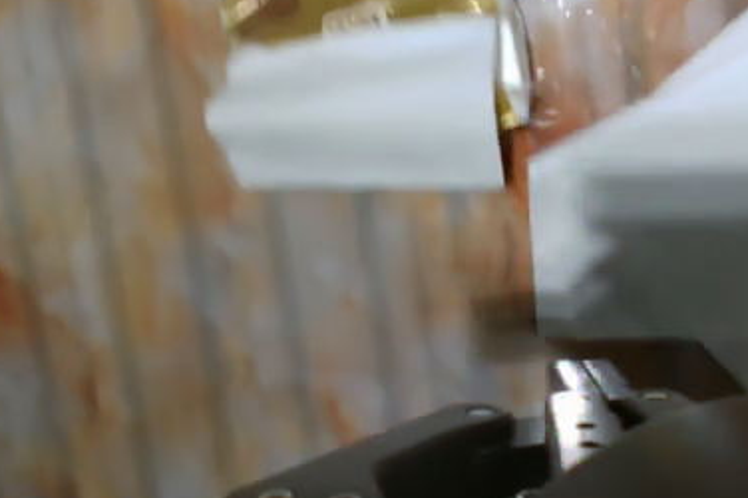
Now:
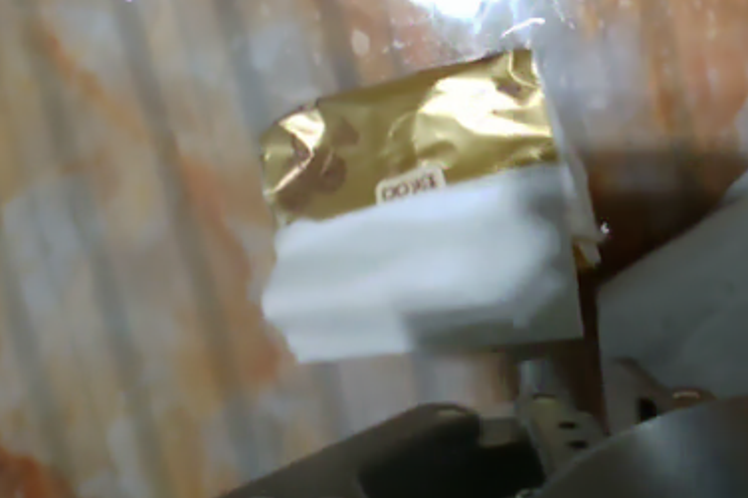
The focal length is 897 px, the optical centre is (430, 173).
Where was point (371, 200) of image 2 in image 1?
[317, 29]
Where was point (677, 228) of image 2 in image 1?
[618, 108]
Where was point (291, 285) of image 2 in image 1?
[236, 104]
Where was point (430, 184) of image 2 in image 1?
[374, 21]
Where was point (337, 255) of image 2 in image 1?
[281, 82]
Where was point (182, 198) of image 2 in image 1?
[156, 32]
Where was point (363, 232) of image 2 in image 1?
[307, 62]
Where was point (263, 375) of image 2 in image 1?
[217, 209]
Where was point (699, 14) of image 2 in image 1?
out of view
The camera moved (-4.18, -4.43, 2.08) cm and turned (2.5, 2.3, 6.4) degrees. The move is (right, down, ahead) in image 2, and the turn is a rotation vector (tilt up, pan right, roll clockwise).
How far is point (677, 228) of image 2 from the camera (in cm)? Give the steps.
In image 1: (618, 108)
Lens distortion: small
Without the rotation = (618, 108) rotated by (-2.5, -2.3, -6.4) degrees = (574, 129)
Disparity in x = 574 − 677 = -103 px
Pixels from centre = 574 − 430 = 144 px
Depth = (focal length × move right − pixels from centre × move ahead) / disparity = (897 × (-4.18) − 144 × 2.08) / (-103) = (-3749.46 − 299.52) / (-103) = -4048.98 / (-103) = 39.3 cm
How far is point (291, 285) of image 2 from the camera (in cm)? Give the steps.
In image 1: (236, 104)
Lens distortion: small
Without the rotation = (236, 104) rotated by (-2.5, -2.3, -6.4) degrees = (194, 167)
Disparity in y = 167 − 285 = -118 px
Pixels from centre = 167 − 173 = -6 px
Depth = (focal length × move down − pixels from centre × move ahead) / disparity = (897 × (-4.43) − (-6) × 2.08) / (-118) = (-3973.71 − (-12.48)) / (-118) = -3961.23 / (-118) = 33.6 cm
